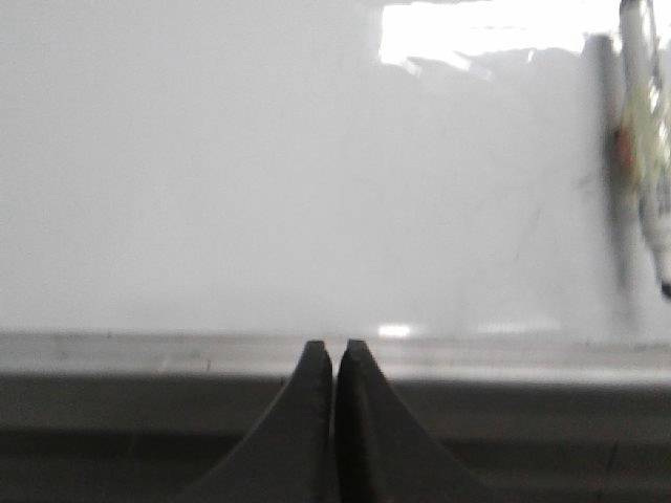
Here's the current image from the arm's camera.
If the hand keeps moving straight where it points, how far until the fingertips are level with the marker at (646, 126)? 139mm ahead.
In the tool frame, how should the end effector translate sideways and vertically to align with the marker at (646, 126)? The gripper should go 143mm to the right and 33mm up.
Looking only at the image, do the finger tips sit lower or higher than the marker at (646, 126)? In the image, the finger tips appear lower than the marker at (646, 126).
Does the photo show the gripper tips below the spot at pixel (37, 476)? No.
